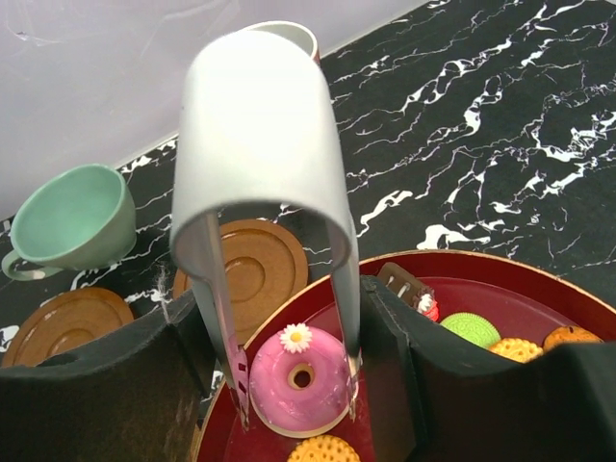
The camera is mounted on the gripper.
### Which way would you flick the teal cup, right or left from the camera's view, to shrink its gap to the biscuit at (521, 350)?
Right

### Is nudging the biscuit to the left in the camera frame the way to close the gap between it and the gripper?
Yes

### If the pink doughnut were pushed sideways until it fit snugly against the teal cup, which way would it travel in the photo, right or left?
Left

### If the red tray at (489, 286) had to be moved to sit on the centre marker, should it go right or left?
Left

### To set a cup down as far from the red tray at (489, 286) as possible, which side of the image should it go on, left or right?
Left

